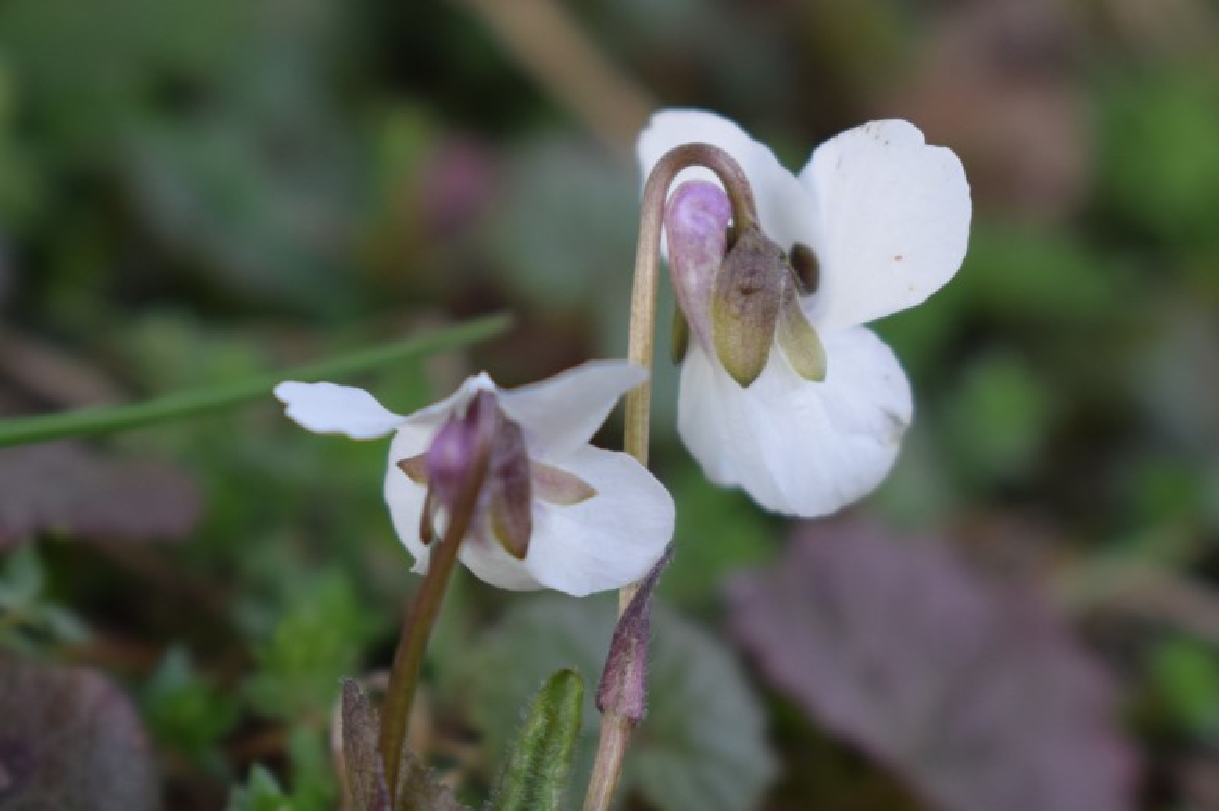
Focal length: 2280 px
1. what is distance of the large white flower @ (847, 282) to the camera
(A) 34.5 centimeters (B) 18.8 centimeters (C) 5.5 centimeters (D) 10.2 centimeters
D
